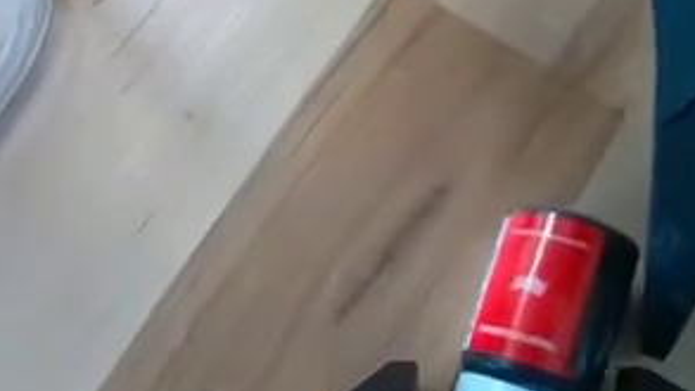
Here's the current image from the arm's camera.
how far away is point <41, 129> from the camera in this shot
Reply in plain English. Around 12.9 cm.
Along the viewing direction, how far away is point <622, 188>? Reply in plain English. Around 12.3 cm.
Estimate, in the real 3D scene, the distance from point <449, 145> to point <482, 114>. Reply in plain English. About 0.8 cm, straight-line.
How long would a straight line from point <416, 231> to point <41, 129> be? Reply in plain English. Roughly 6.1 cm in a straight line.
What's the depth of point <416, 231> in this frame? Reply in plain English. Estimated at 12.2 cm.
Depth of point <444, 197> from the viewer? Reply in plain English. Maybe 12.4 cm.
